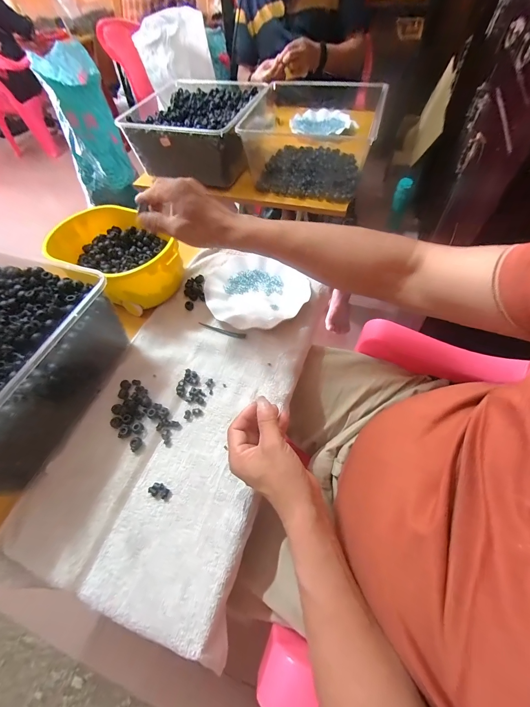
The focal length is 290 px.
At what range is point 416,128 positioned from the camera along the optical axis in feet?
4.068

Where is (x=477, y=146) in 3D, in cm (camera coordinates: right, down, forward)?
(46.0, -45.0, 62.5)

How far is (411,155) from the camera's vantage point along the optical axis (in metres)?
1.277

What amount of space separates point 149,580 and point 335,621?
0.203m

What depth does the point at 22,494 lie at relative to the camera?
0.368m

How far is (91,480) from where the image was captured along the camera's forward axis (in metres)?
0.380

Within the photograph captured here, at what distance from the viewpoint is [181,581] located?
0.316 meters

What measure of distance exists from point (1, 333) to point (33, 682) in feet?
2.710

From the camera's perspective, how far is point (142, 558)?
331 mm

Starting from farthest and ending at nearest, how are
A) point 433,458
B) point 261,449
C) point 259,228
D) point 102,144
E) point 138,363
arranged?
1. point 102,144
2. point 138,363
3. point 259,228
4. point 261,449
5. point 433,458

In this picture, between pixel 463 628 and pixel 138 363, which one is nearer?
pixel 463 628

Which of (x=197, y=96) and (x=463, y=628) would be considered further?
(x=197, y=96)

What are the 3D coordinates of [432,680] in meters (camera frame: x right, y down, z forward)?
(0.130, 0.253, 0.223)

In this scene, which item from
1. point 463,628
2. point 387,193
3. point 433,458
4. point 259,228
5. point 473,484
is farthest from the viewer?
point 387,193

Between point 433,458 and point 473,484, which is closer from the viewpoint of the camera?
point 473,484

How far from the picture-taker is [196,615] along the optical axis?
29.7cm

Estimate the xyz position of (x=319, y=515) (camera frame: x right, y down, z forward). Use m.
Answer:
(0.053, 0.160, 0.284)

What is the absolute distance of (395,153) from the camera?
1.269 m

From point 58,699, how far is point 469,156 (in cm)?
150.9

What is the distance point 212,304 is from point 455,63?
1.460 metres

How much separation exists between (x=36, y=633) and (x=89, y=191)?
1.697m

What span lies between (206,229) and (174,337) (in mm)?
199

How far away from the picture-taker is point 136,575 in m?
0.322
